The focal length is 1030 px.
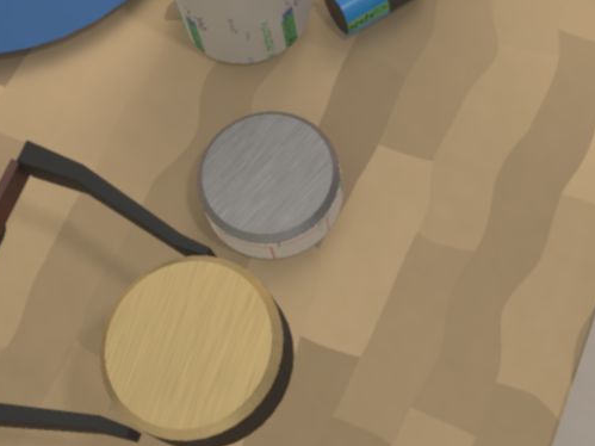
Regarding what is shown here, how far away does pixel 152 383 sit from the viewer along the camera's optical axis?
18.01 inches

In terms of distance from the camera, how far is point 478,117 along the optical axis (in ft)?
2.108

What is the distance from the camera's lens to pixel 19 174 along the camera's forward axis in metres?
0.528

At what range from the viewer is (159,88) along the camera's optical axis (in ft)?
2.208

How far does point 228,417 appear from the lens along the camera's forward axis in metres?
0.446

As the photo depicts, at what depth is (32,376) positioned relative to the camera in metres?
0.609

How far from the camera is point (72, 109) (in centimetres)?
67.4

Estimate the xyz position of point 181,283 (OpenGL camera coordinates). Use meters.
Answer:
(-0.053, -0.027, -0.472)

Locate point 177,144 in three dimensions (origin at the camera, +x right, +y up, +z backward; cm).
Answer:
(-7.6, 5.0, -65.6)

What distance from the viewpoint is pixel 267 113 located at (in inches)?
24.37

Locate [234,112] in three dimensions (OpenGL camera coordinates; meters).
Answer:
(-0.040, 0.071, -0.661)

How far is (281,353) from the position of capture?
456 millimetres

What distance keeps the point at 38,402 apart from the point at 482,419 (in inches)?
10.01
